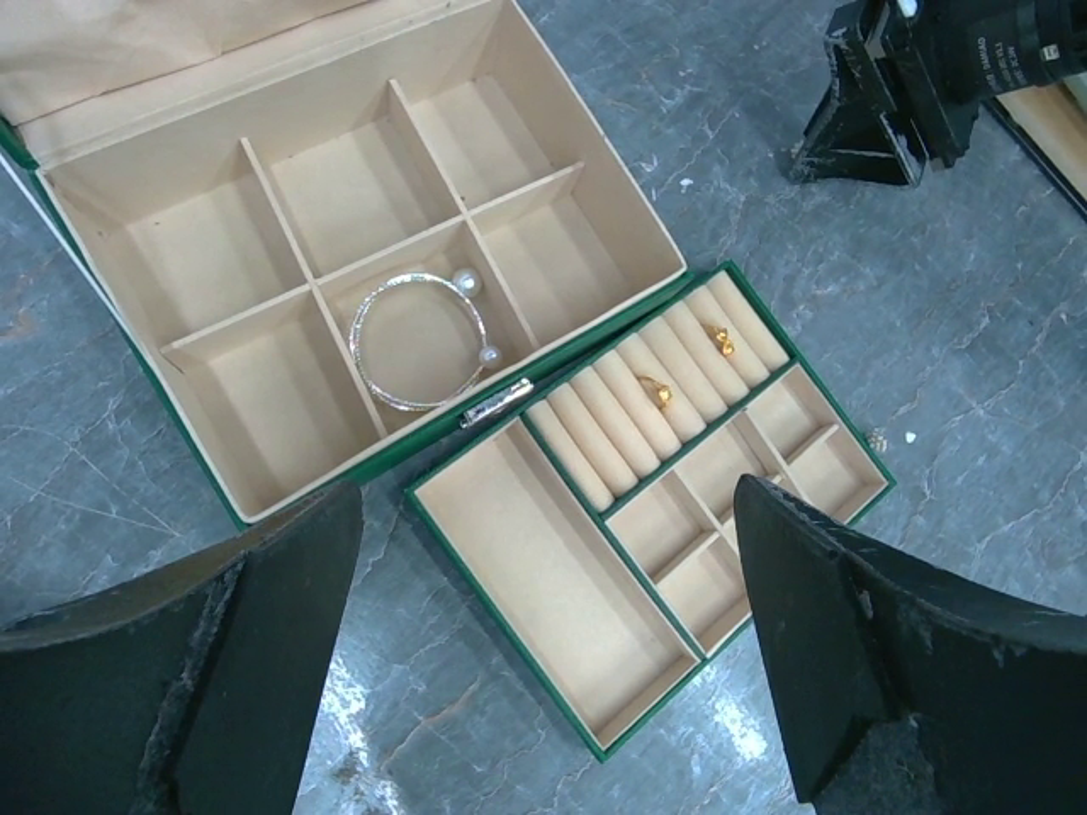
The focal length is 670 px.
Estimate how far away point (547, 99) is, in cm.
33.9
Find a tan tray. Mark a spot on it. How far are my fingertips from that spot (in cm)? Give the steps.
Where the fingertips would meet: at (546, 493), depth ≈ 14.9 cm
Tan tray: at (510, 544), depth ≈ 32.9 cm
Forward = object depth - fingertip depth = 32.9 - 14.9 = 18.0 cm
Right of the fingertips ≈ -2.0 cm
Down from the fingertips ≈ 4.8 cm
Distance = sqrt(forward^2 + right^2 + down^2) = sqrt(18.0^2 + (-2.0)^2 + 4.8^2) = 18.7 cm
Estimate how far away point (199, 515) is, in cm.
30.4
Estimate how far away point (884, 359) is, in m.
0.405
